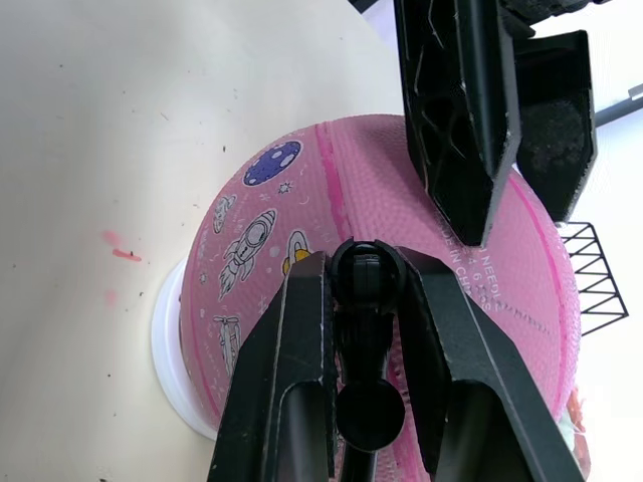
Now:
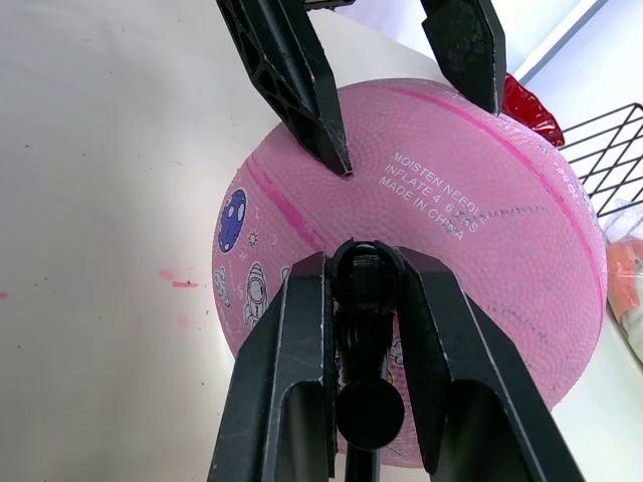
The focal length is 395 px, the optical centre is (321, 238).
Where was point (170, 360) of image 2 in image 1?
[80, 339]
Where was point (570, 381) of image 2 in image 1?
out of view
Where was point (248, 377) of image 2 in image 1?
on the gripper
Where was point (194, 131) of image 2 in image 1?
[193, 88]
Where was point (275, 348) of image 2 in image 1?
on the gripper
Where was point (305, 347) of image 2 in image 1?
on the gripper
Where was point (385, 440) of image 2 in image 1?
on the gripper
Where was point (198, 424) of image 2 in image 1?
[88, 422]
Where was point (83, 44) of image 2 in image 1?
out of view
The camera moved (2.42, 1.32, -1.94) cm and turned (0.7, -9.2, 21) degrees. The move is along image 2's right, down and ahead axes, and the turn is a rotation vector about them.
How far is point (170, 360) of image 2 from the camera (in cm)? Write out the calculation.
Same point in image 1: (80, 339)
Lens distortion: small
With the camera's turn undone = (80, 339) rotated by (-0.7, 9.2, -21) degrees = (206, 400)
Disparity in y = 400 - 360 = 40 px
Pixels from centre = 400 - 238 = 162 px
Depth = (focal length · move down - pixels from centre · move ahead) / disparity = (395 · 1.32 - 162 · (-1.94)) / 40 = (521.4 - (-314.28)) / 40 = 835.68 / 40 = 20.9 cm
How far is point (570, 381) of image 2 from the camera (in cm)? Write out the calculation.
Same point in image 1: out of view, so can't triangulate
Depth by eye ≈ 11.5 cm
